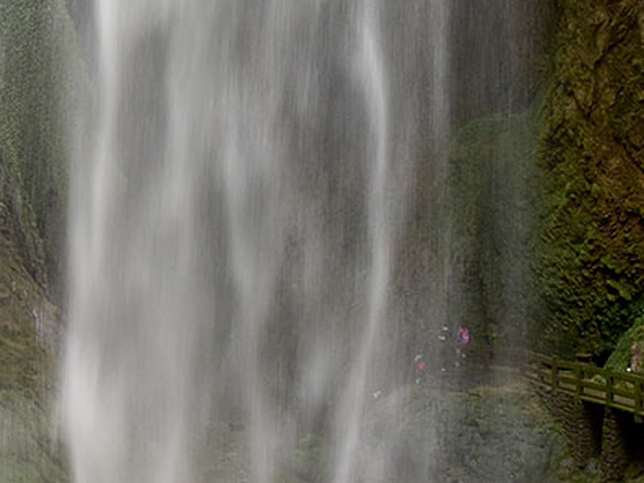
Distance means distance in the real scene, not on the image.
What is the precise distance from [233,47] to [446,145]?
461 centimetres

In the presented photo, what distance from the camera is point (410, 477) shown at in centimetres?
1724

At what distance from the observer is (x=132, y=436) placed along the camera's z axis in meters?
17.1

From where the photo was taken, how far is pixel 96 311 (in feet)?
58.2

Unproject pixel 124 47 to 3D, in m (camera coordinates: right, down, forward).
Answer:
(-3.85, -3.77, 19.57)

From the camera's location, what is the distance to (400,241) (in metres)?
20.2

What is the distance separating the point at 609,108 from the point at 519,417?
214 inches

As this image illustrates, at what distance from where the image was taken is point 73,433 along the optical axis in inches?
631

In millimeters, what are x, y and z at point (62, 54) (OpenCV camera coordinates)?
(-4931, -3553, 19035)

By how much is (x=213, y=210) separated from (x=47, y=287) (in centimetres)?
392

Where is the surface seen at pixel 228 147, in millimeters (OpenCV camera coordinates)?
(-1840, -1850, 19807)

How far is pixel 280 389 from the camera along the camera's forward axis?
19768mm

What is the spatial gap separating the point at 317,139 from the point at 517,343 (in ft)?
18.4

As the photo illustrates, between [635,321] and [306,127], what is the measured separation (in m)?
7.23

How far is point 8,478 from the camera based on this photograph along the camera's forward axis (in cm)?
1405

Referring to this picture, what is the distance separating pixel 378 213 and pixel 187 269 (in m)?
3.97

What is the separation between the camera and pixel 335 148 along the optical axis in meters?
20.4

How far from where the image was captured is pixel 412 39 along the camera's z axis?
787 inches
